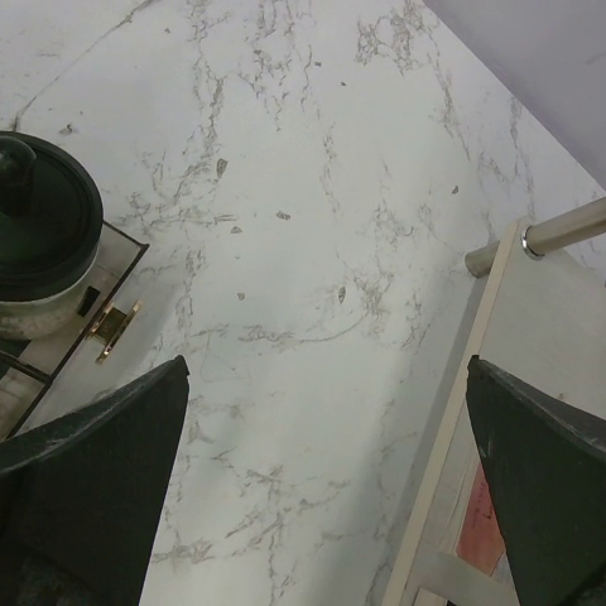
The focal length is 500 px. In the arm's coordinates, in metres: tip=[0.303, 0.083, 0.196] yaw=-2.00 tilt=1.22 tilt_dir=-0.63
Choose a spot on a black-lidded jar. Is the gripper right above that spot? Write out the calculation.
Black-lidded jar: pixel (15, 205)
Spot straight below the gripper: (183, 416)
Error right in the picture ~ -0.093 m
Error up in the picture ~ 0.059 m
Picture right, in the arm's axes = (cos(yaw), sin(yaw)) = (cos(-2.00), sin(-2.00)) = (-0.416, -0.909)
Picture up, in the arm's axes = (-sin(yaw), cos(yaw)) = (0.909, -0.416)
Move = error right * picture right + error up * picture up = -0.093 * (-0.416, -0.909) + 0.059 * (0.909, -0.416) = (0.092, 0.060) m
Target = tip + move = (0.303, 0.083) + (0.092, 0.060) = (0.395, 0.143) m
Distance to move = sqrt(0.092**2 + 0.060**2) = 0.110 m
Lined up (within 0.02 m)? 0.110 >= 0.02, so no
